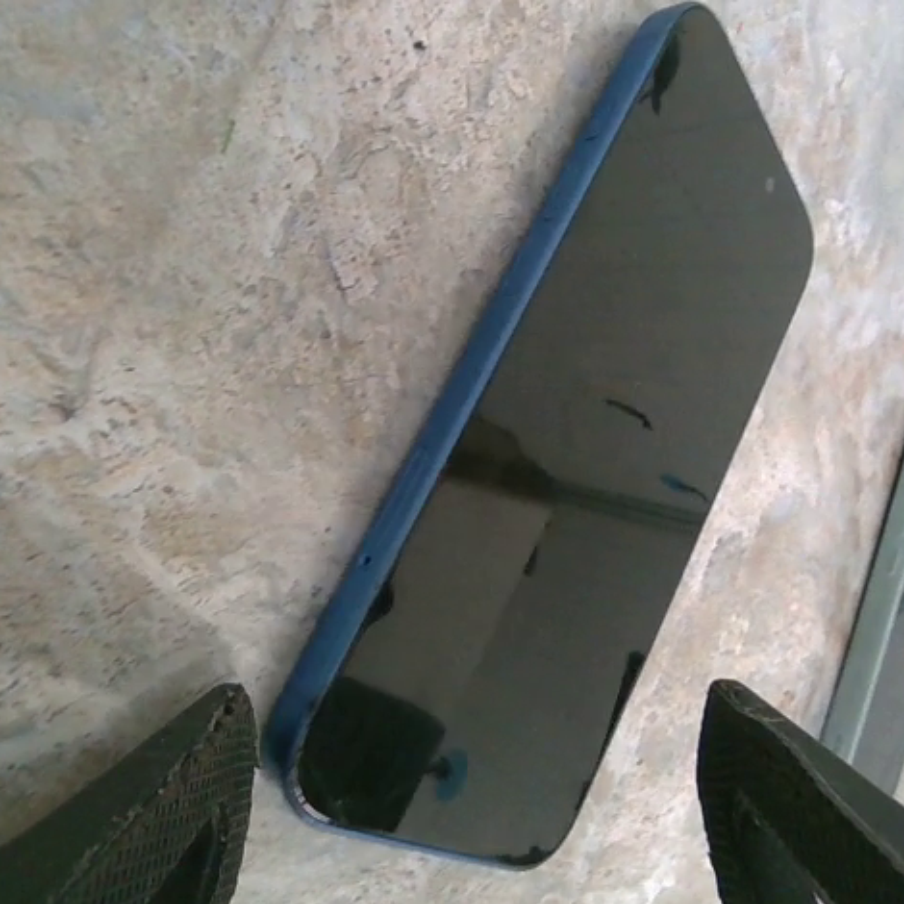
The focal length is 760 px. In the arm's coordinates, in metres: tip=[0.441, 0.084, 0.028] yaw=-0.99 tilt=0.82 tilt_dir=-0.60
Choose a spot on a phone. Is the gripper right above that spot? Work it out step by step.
Phone: at (449, 712)
Where the gripper would land: (403, 686)
Offset right in the picture ≈ 0.008 m
Offset up in the picture ≈ -0.006 m
Picture right, in the arm's axes = (cos(yaw), sin(yaw)) = (cos(-0.99), sin(-0.99)) = (0.549, -0.836)
Picture up, in the arm's axes = (-sin(yaw), cos(yaw)) = (0.836, 0.549)
Move = offset right × picture right + offset up × picture up = 0.008 × (0.549, -0.836) + (-0.006) × (0.836, 0.549) = (-0.001, -0.010) m
Goal = tip + move = (0.441, 0.084) + (-0.001, -0.010) = (0.440, 0.074) m
Length of the move = √((-0.001)² + (-0.010)²) = 0.010 m
Lined up (within 0.02 m)? 0.010 < 0.02, so yes
